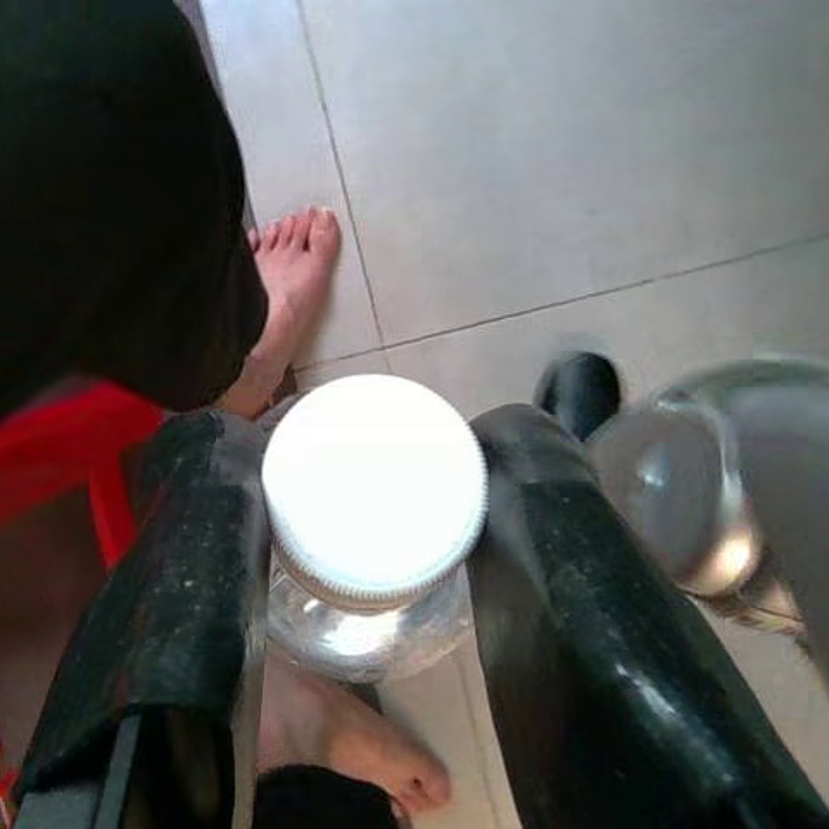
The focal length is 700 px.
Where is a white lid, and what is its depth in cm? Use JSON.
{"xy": [373, 475], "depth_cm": 8.4}
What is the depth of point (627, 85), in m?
0.601
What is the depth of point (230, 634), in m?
0.059
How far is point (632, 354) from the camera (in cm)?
62.2
